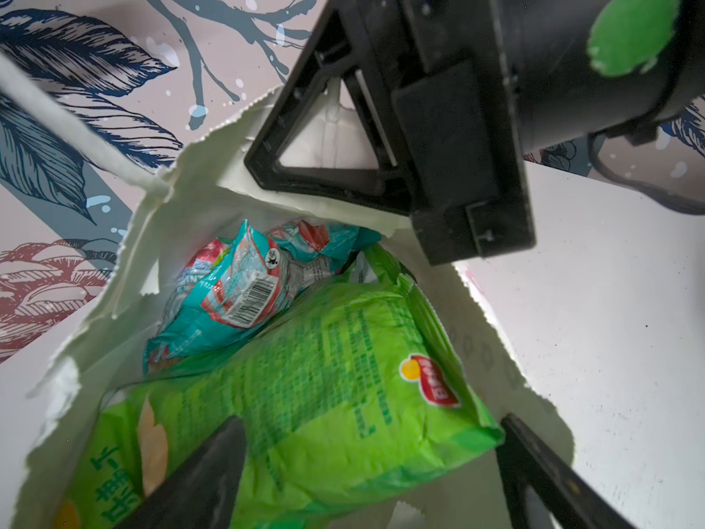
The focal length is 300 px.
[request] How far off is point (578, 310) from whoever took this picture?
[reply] Roughly 0.346 m
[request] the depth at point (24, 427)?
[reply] Roughly 0.362 m
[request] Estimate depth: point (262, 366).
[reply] Roughly 0.124 m
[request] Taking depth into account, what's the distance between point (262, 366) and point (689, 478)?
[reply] Roughly 0.370 m
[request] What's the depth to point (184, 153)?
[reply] Roughly 0.109 m
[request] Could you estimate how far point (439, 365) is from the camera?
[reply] Roughly 0.099 m
